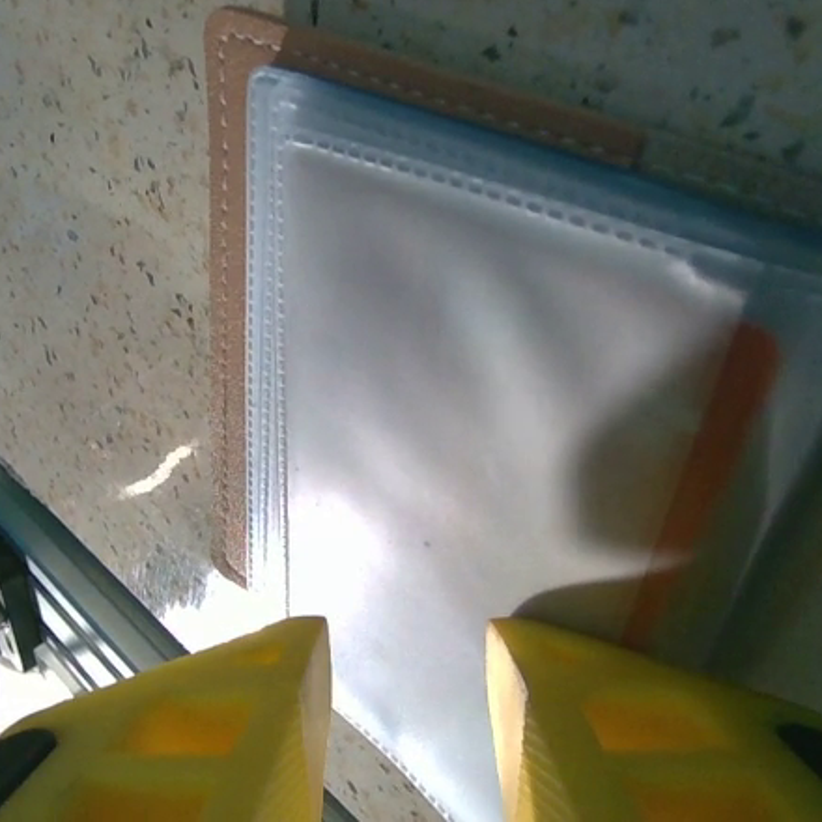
Left or right: where is the red card at (710, 467) relative to the jaws? right
camera view, up or down, to get the fingers pointed at the red card at (710, 467) up
